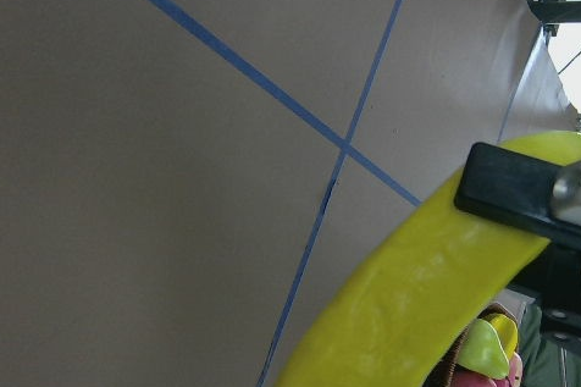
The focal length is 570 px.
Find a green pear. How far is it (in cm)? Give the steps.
Position in the image: (481, 354)
Endpoints: (479, 372), (495, 331)
Span in the image = √((495 - 479)² + (372 - 331)²) = 44 px
True span ≈ 6.4 cm
Distance from the camera = focal length × true span / span in the image = 570 × 6.4 / 44 = 82.9 cm
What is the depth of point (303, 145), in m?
0.54
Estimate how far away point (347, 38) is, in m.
0.57
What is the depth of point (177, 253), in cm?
44.4
